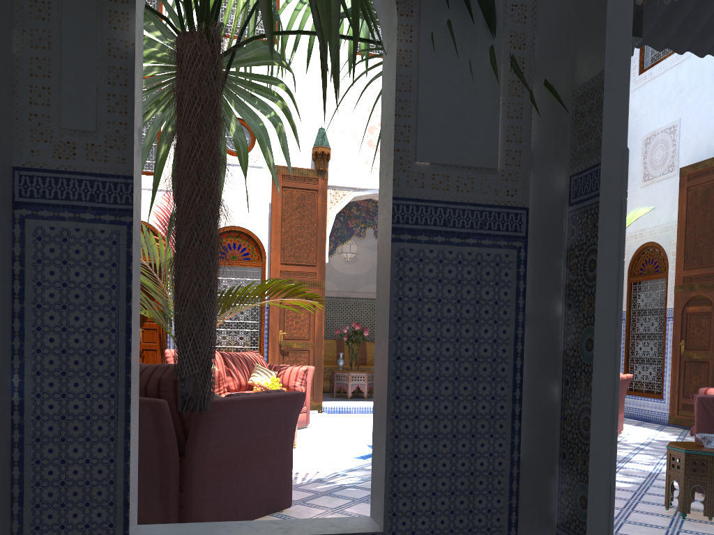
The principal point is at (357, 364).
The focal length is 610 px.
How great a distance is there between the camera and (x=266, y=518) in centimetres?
261

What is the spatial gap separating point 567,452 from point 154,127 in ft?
7.52

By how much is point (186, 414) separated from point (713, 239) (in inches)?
205

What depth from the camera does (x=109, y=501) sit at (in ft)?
5.36

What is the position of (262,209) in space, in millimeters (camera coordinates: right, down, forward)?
(-963, -1578, 6227)

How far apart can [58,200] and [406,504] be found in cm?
126

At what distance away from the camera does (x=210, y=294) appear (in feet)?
6.68

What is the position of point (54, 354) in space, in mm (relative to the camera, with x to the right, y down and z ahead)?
(-786, -23, 1588)

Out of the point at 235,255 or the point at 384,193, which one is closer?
the point at 384,193

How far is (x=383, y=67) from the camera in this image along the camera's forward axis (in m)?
1.73

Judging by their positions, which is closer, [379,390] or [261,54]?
[379,390]

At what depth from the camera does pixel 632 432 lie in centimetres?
564

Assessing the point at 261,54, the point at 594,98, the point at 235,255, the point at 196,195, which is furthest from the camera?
the point at 235,255

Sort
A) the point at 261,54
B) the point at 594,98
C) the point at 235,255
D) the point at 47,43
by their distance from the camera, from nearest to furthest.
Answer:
1. the point at 47,43
2. the point at 594,98
3. the point at 261,54
4. the point at 235,255

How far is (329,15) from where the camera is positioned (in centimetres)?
150

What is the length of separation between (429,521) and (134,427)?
885mm

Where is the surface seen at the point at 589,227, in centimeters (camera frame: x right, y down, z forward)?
(68, -40, 178)

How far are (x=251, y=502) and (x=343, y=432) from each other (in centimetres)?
275

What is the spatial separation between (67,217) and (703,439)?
2.76 metres

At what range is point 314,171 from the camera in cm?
625

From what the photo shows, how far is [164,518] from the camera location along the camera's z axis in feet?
7.36

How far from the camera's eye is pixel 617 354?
1.62 m

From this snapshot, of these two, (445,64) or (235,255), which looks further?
(235,255)
